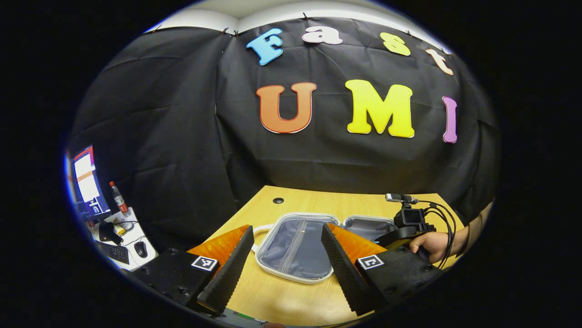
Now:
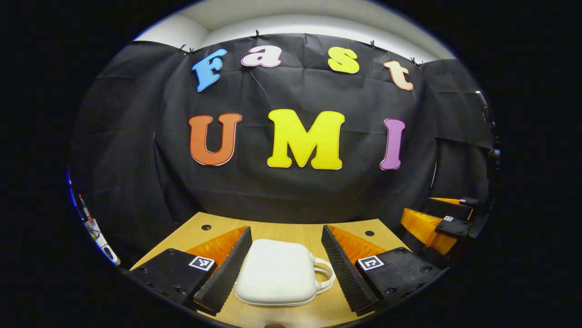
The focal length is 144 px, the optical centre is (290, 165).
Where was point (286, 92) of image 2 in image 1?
[357, 65]
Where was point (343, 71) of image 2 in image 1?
[399, 53]
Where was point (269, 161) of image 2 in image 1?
[349, 126]
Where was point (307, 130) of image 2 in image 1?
[383, 99]
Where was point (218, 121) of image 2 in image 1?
[291, 90]
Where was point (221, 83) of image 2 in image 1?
[286, 56]
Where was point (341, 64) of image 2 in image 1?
[395, 47]
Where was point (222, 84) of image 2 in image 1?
[286, 57]
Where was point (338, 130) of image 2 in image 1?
[408, 101]
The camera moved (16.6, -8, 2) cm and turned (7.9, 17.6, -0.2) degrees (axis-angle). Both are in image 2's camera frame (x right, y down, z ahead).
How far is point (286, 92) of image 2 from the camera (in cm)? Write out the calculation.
Same point in image 1: (357, 65)
Lens distortion: too large to triangulate
Estimated depth ~ 58.0 cm
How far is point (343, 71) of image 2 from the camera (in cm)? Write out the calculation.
Same point in image 1: (399, 53)
Lens distortion: too large to triangulate
Estimated depth ~ 54.8 cm
